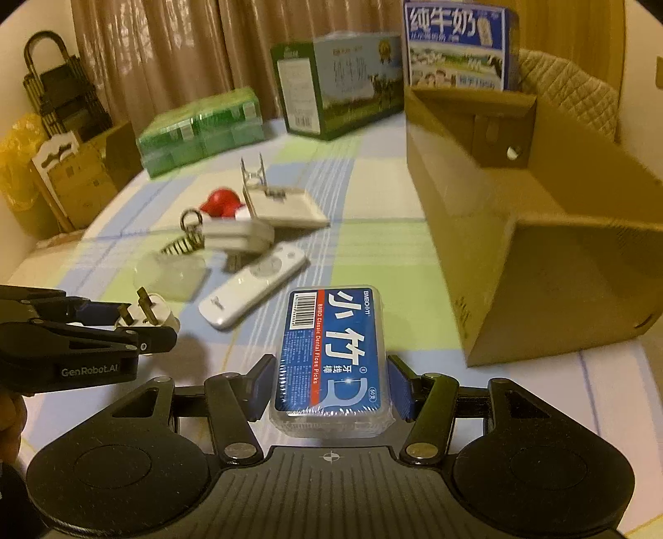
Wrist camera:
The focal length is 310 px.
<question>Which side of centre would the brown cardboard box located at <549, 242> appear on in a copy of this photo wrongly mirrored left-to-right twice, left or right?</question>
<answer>Right</answer>
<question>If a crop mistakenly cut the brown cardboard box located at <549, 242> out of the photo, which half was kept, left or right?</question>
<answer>Left</answer>
